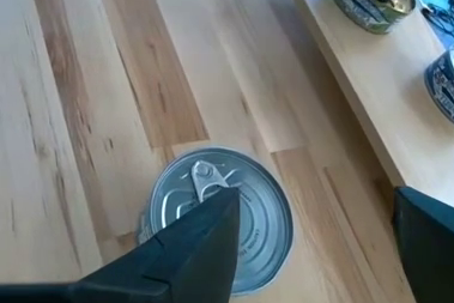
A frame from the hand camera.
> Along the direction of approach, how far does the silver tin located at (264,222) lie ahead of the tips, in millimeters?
The silver tin located at (264,222) is 102 mm ahead.
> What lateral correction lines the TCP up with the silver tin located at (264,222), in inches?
Looks like 0.9 in to the left.
